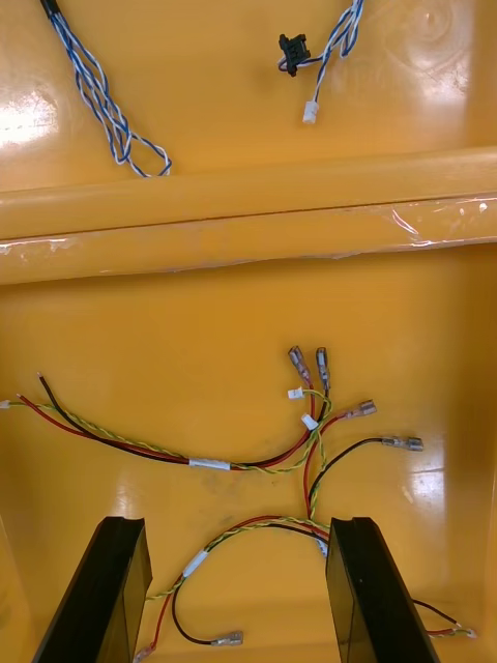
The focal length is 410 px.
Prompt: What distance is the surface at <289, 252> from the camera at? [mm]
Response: It's roughly 141mm from the lens.

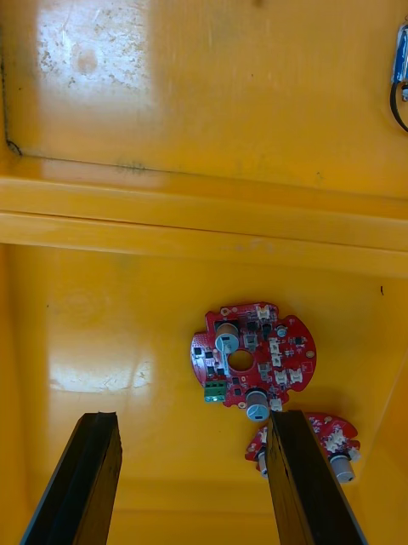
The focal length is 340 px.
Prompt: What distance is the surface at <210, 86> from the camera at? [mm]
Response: It's roughly 195mm from the lens.

